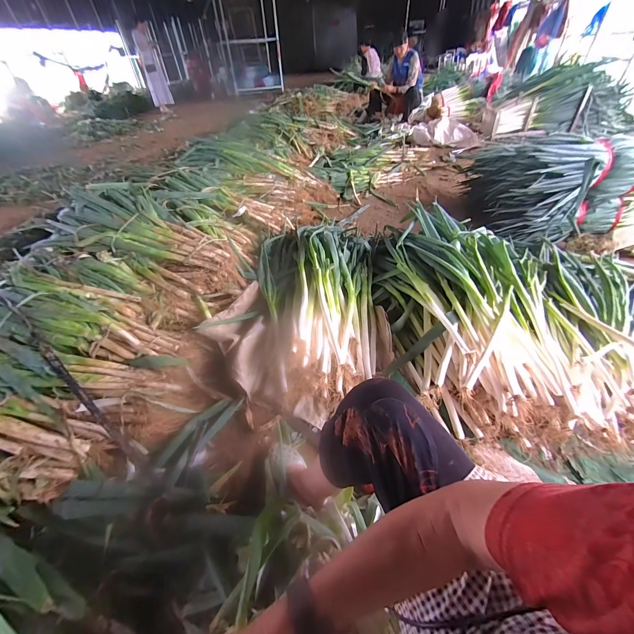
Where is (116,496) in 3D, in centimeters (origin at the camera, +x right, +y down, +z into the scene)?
(-55.8, 49.9, 79.9)

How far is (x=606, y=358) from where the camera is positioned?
0.896 metres

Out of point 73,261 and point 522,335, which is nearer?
point 522,335

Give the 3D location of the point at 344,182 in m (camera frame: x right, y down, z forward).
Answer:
(0.219, -1.087, 2.317)

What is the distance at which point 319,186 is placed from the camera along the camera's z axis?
7.310 ft

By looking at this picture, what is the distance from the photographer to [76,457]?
0.836 m

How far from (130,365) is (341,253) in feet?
3.095

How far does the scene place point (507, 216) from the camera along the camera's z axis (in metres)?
1.522

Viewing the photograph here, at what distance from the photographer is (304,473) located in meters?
0.706

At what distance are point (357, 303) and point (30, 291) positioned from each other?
1.303m

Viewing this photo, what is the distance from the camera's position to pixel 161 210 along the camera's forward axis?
4.612 ft

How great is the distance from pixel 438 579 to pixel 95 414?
1.024m

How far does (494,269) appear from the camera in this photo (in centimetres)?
101.5

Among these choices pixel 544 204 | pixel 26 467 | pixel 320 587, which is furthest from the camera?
pixel 544 204

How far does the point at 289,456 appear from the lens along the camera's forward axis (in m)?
0.804

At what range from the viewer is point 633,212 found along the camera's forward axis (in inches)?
53.51

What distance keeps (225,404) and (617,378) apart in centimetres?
123.5

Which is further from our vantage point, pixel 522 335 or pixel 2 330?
pixel 2 330

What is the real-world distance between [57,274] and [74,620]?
1.174 m

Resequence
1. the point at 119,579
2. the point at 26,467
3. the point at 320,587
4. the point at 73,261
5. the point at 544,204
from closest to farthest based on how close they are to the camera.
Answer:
the point at 320,587 → the point at 119,579 → the point at 26,467 → the point at 73,261 → the point at 544,204

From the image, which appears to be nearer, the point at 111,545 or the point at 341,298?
the point at 111,545

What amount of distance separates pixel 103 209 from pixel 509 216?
2062 mm

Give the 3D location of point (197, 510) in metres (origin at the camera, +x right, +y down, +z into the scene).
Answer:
(-0.312, 0.507, 0.753)
